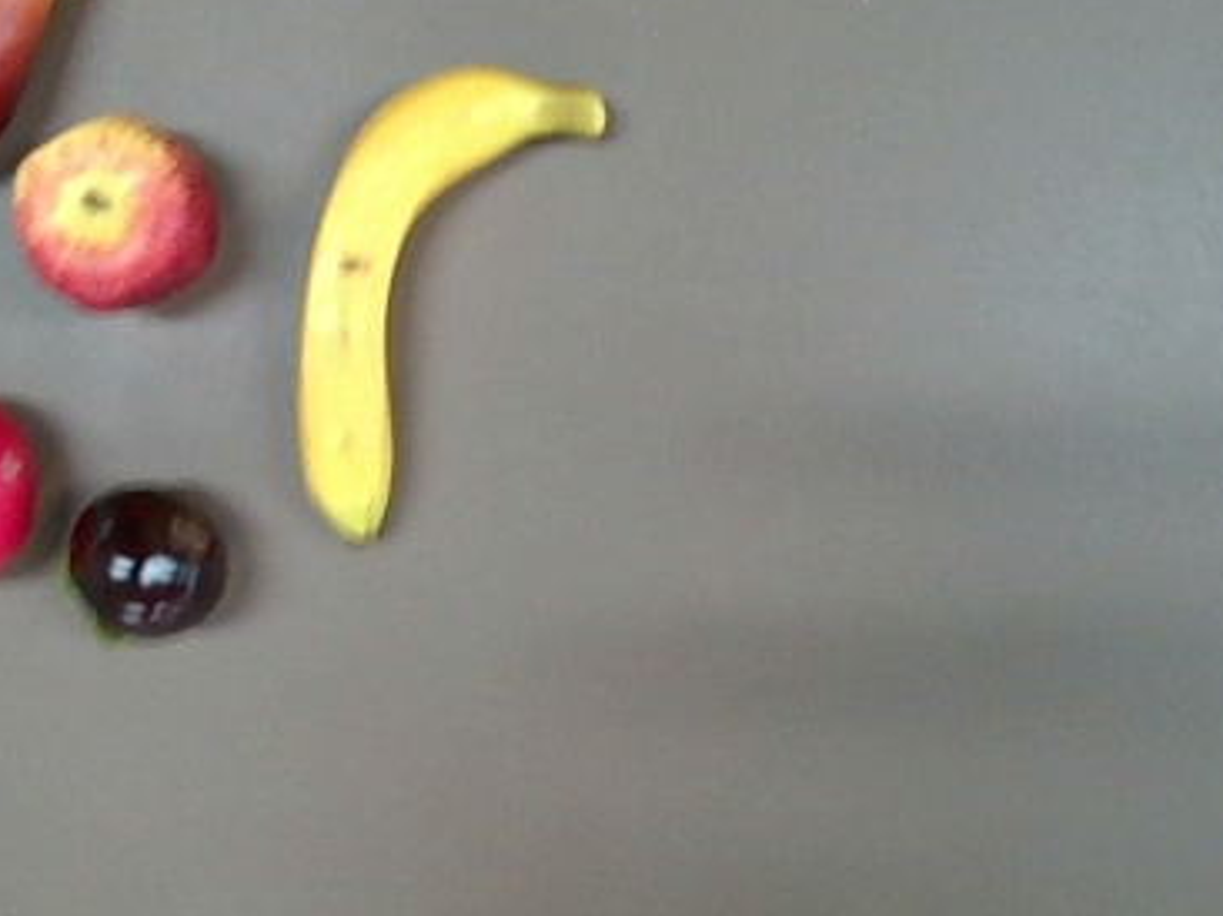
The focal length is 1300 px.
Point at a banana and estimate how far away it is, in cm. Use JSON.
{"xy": [459, 122], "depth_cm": 47.3}
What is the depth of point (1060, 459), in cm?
51.5
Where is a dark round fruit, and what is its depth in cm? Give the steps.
Pixel: (148, 549)
Endpoints: (68, 563), (225, 563)
Span in the image = 225 − 68 = 157 px
Real span ≈ 5.8 cm
Distance from the camera = focal length × real span ÷ span in the image = 1300 × 5.8 ÷ 157 = 48.0 cm
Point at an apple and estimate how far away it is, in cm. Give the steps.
Pixel: (111, 205)
Endpoints: (20, 246), (210, 182)
Span in the image = √((210 − 20)² + (246 − 182)²) = 200 px
Real span ≈ 7.1 cm
Distance from the camera = focal length × real span ÷ span in the image = 1300 × 7.1 ÷ 200 = 46.1 cm
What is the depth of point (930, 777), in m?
0.534
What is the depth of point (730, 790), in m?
0.538
